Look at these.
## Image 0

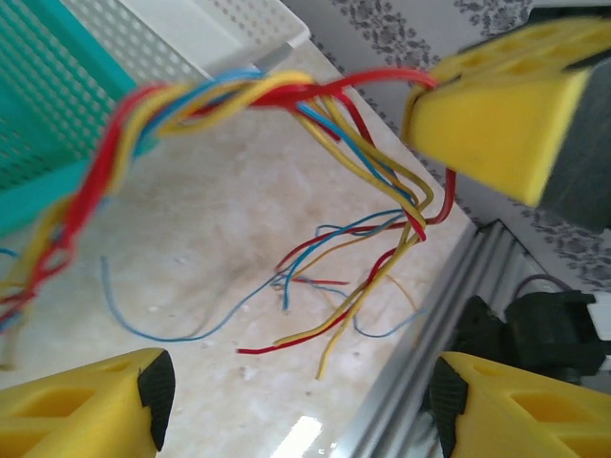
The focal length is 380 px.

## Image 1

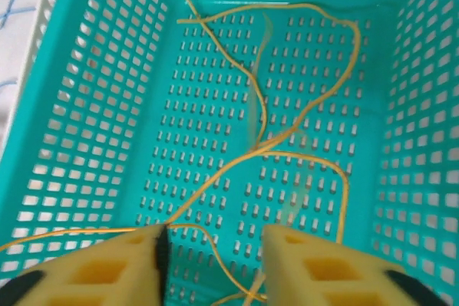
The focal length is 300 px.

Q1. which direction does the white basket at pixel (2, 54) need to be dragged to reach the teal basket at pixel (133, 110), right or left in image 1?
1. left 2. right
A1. 2. right

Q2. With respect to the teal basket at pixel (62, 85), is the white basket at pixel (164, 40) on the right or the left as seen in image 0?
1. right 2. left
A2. 1. right

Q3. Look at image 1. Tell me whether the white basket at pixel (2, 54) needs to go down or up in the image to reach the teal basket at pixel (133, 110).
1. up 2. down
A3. 2. down

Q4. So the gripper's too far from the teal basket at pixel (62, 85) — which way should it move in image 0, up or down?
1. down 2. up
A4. 2. up

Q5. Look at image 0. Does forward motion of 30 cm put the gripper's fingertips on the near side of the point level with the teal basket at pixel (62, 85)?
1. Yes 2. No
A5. 2. No

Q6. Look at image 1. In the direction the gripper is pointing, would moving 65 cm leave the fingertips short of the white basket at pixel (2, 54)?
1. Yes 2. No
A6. 2. No

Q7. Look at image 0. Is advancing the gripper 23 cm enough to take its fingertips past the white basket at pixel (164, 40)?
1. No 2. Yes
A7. 1. No

